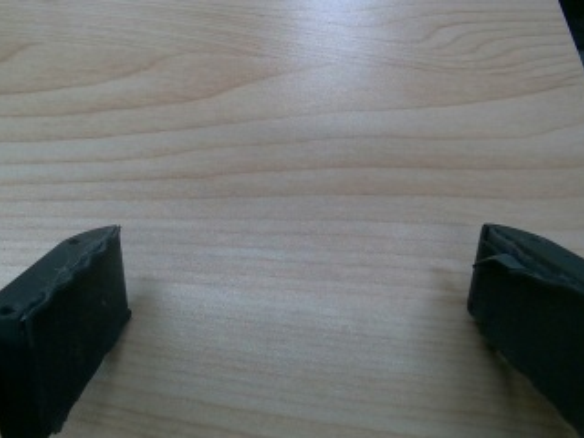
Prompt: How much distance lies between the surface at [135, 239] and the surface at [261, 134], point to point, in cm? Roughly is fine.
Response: 5 cm

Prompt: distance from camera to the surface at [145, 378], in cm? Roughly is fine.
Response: 9 cm

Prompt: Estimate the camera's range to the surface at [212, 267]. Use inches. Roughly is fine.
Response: 4 in

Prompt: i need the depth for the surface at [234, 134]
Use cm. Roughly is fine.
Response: 13 cm

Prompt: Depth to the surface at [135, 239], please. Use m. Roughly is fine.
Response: 0.11 m

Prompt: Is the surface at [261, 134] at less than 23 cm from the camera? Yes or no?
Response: yes

